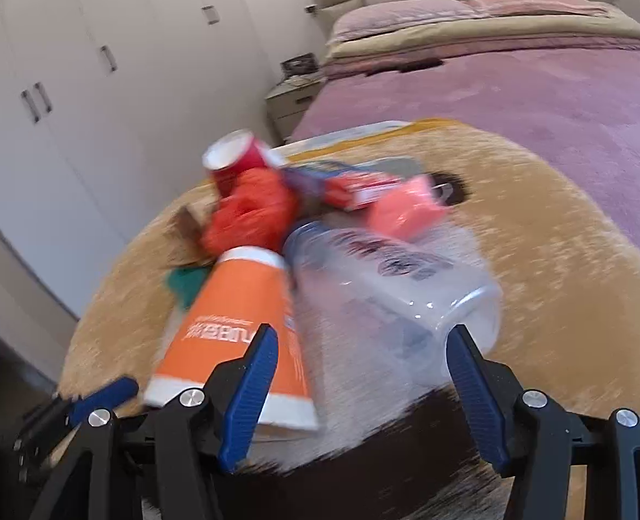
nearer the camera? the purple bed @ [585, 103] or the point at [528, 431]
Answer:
the point at [528, 431]
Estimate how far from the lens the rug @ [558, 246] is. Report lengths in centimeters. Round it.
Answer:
roughly 18 cm
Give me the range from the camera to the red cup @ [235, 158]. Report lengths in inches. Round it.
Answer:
roughly 12 in
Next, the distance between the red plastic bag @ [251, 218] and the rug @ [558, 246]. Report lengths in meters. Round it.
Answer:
roughly 0.22 m
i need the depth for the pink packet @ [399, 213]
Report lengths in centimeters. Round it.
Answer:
roughly 23 cm
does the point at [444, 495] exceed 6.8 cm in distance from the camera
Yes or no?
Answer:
yes
